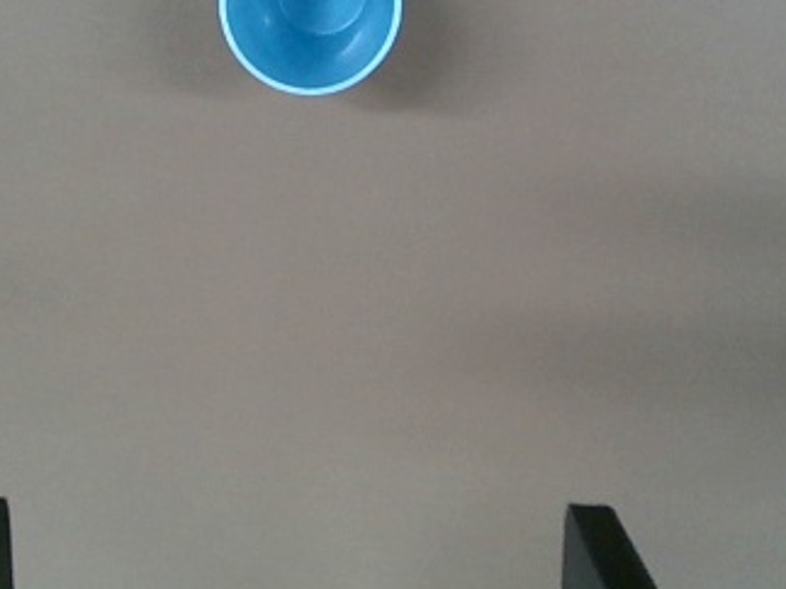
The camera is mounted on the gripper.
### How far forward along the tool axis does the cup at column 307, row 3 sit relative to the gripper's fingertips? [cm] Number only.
35.0

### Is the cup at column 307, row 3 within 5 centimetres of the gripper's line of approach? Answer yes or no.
No.

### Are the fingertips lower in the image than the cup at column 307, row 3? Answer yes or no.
Yes.

